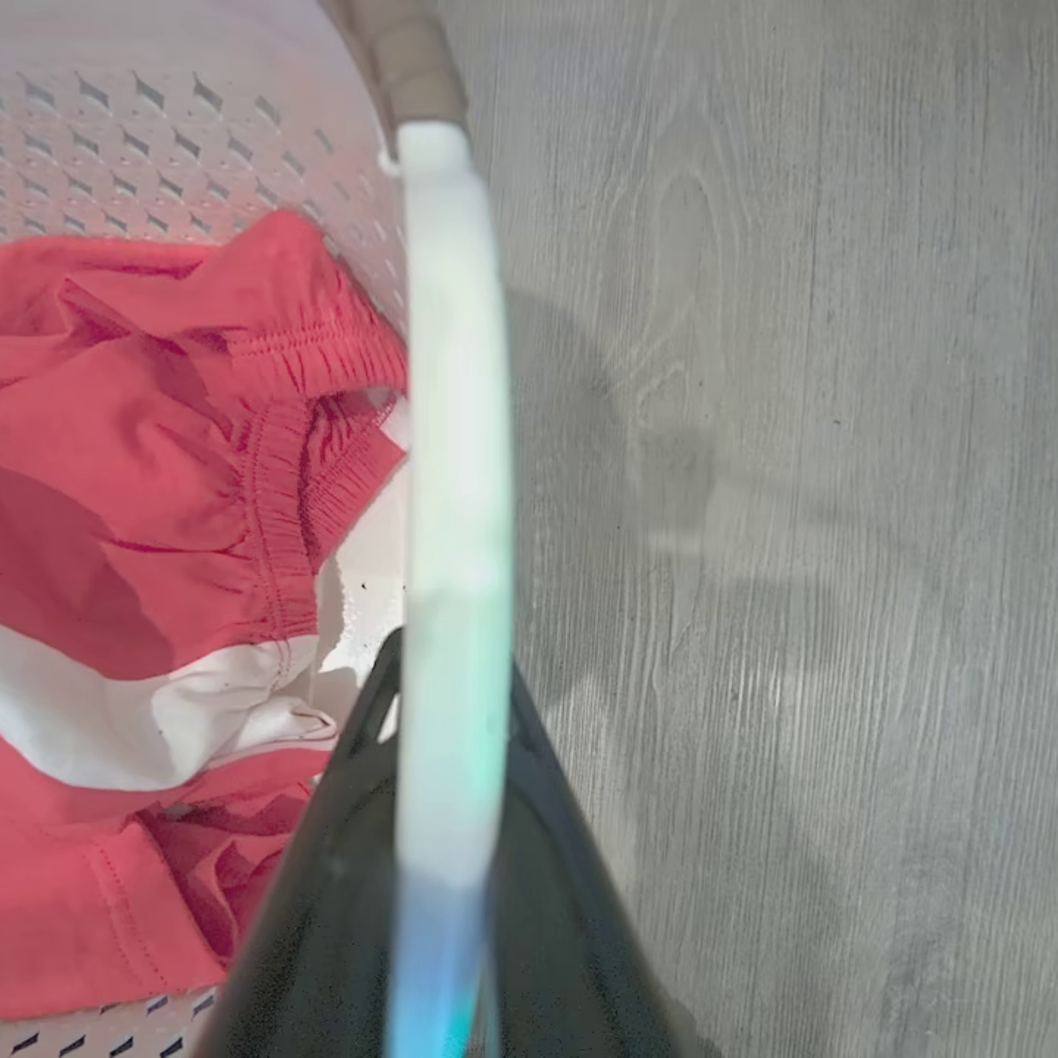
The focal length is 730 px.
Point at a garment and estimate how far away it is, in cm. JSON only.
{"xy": [88, 450], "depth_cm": 16.6}
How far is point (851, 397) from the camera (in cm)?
38.2
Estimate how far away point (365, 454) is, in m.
0.20
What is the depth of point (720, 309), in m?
0.40
